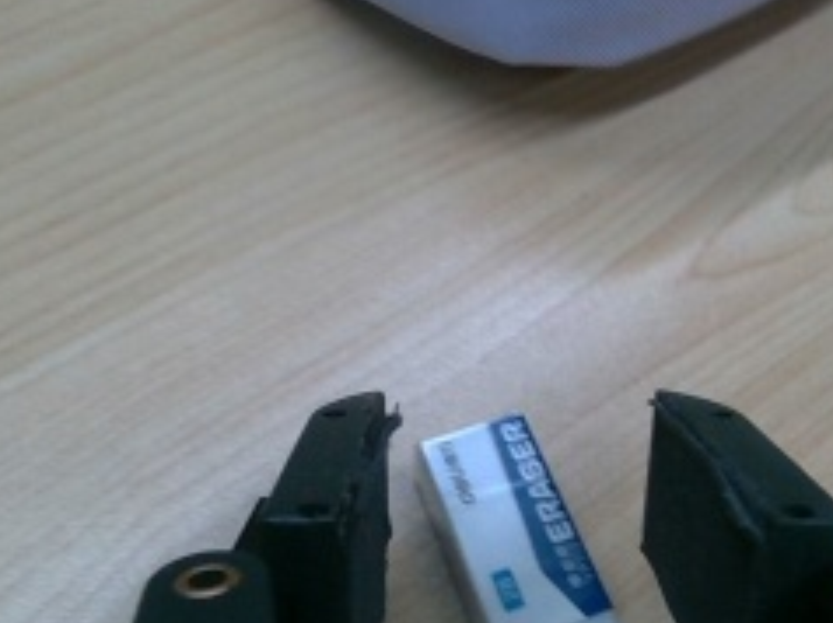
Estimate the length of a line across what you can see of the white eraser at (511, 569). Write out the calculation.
Real size ≈ 1.8 cm
Opposite edges: (464, 590), (583, 539)
Size in the image = √((583 − 464)² + (590 − 539)²) = 129 px
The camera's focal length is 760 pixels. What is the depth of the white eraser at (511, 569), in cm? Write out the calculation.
Depth = focal length × real size / size in the image = 760 × 1.8 / 129 = 10.6 cm
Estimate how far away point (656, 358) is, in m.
0.139
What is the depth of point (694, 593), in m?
0.085
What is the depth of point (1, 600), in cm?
11.3
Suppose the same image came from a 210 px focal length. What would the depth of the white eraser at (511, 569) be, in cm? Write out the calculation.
Depth = focal length × real size / size in the image = 210 × 1.8 / 129 = 2.9 cm
